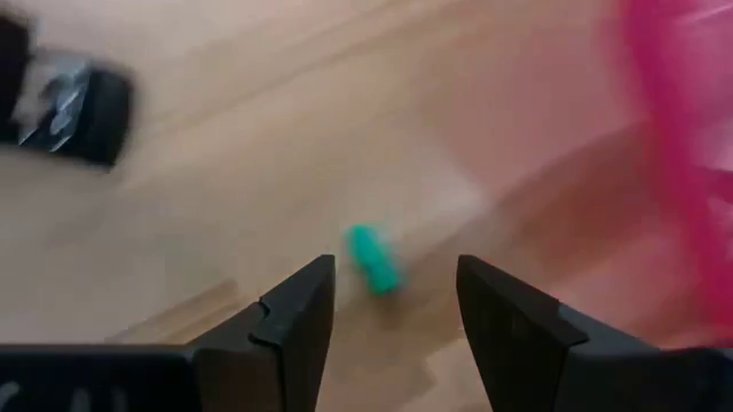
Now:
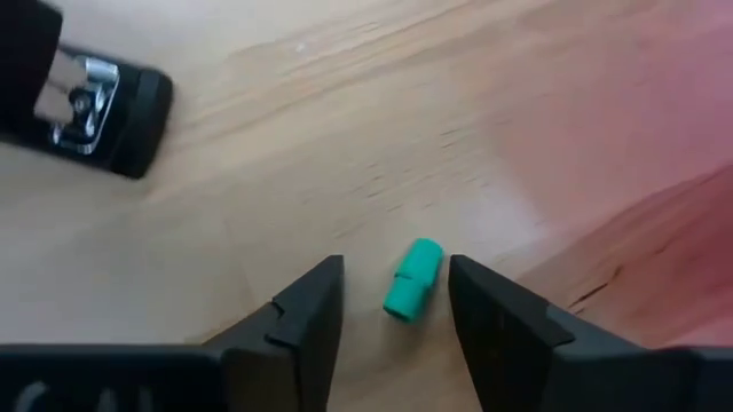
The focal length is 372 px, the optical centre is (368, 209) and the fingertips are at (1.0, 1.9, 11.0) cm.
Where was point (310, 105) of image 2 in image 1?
[263, 95]
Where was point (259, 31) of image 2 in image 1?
[212, 28]
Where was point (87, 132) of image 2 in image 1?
[57, 129]
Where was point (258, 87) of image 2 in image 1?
[214, 81]
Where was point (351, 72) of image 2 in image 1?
[297, 64]
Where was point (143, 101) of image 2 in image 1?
[105, 99]
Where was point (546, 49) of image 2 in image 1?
[460, 38]
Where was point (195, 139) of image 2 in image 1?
[158, 131]
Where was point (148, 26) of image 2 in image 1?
[104, 28]
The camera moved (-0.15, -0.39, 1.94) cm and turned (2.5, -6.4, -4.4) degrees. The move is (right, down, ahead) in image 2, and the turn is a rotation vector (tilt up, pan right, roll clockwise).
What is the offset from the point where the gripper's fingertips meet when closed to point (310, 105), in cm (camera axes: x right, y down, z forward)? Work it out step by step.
Match in image 1: (263, 95)
Lens distortion: small
Corrected for the turn = (263, 95) rotated by (-2.5, 6.4, 4.4) degrees = (316, 109)
Disparity in x = 316 − 310 = 6 px, too small to triangulate
Depth by eye ≈ 11.6 cm
Right of the camera = (x − centre x) × depth / focal length = (310 − 368) × 11.6 / 372 = -1.8 cm
Down from the camera = (y − centre y) × depth / focal length = (105 − 209) × 11.6 / 372 = -3.2 cm
From the fingertips = (right, down, depth) − fingertips = (-1.8, -3.2, 11.6) − (1.0, 1.9, 11.0) = (-2.8, -5.1, 0.6) cm
Between the fingers? no
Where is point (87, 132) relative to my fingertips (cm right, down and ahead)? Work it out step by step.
Match in image 1: (57, 129)
Lens distortion: small
Corrected for the turn = (57, 129) rotated by (-2.5, 6.4, 4.4) degrees = (130, 131)
Disparity in x = 130 − 87 = 43 px
Pixels from centre = 130 − 368 = -238 px
Depth = (focal length × move right − pixels from centre × move ahead) / disparity = (372 × (-0.15) − (-238) × 1.94) / 43 = (-55.8 − (-461.72)) / 43 = 405.92 / 43 = 9.4 cm
Right of the camera = (x − centre x) × depth / focal length = (87 − 368) × 9.4 / 372 = -7.1 cm
Down from the camera = (y − centre y) × depth / focal length = (132 − 209) × 9.4 / 372 = -1.9 cm
From the fingertips = (right, down, depth) − fingertips = (-7.1, -1.9, 9.4) − (1.0, 1.9, 11.0) = (-8.1, -3.8, -1.6) cm
Between the fingers? no
